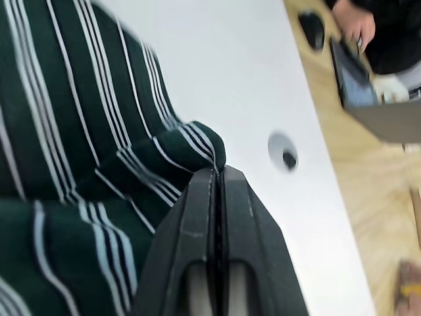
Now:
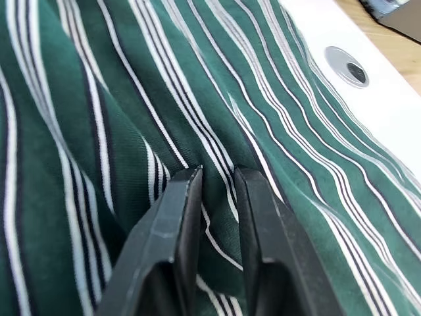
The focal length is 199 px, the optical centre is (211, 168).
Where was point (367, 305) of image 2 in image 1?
out of view
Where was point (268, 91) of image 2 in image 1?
hidden
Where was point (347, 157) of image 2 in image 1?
hidden
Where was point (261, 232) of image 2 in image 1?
on the gripper
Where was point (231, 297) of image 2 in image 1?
out of view
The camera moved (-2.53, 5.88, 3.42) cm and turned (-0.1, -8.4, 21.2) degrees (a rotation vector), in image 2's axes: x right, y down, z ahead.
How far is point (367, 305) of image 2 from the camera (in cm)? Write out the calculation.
In image 1: out of view, so can't triangulate
Depth ≈ 8.9 cm
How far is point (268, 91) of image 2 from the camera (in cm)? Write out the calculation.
In image 1: hidden, so can't triangulate
Depth ≈ 15.2 cm
